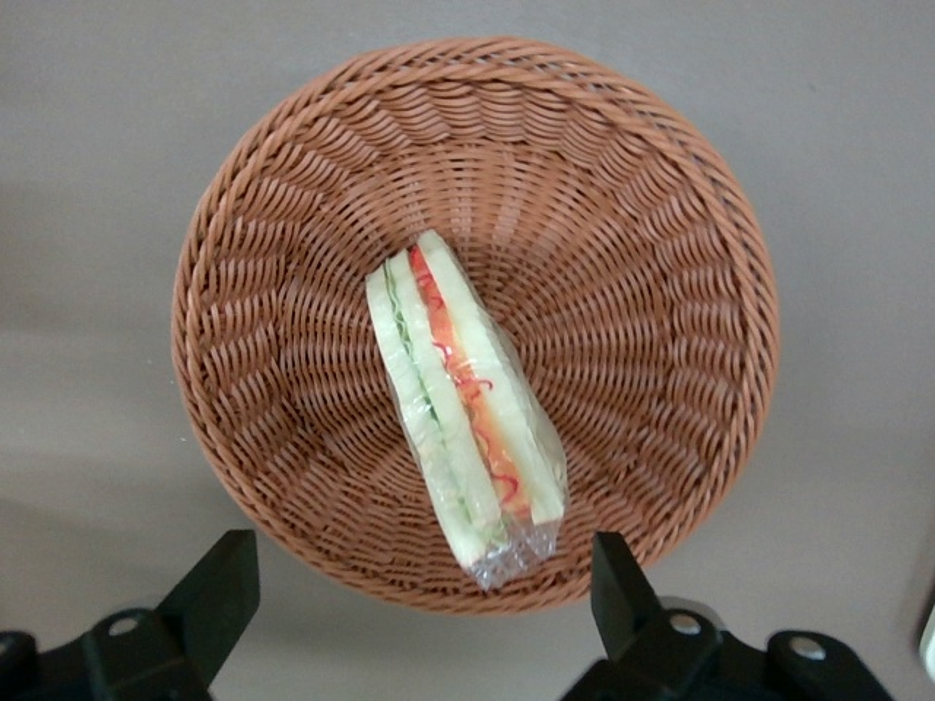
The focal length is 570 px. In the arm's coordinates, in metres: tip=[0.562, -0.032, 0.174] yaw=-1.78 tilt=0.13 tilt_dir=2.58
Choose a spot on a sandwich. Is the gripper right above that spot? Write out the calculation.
Sandwich: at (460, 406)
Going straight down, the gripper lands at: (448, 436)
Error right in the image ≈ 0.005 m
Error up in the image ≈ 0.010 m
Image right, in the arm's axes = (cos(yaw), sin(yaw)) = (cos(-1.78), sin(-1.78)) = (-0.208, -0.978)
Image up, in the arm's axes = (-sin(yaw), cos(yaw)) = (0.978, -0.208)
Move = error right · image right + error up · image up = 0.005 · (-0.208, -0.978) + 0.010 · (0.978, -0.208) = (0.009, -0.007) m
Target = tip + move = (0.562, -0.032) + (0.009, -0.007) = (0.571, -0.039) m
Distance to move = √(0.009² + (-0.007)²) = 0.011 m
Lined up (within 0.02 m)? 0.011 < 0.02, so yes
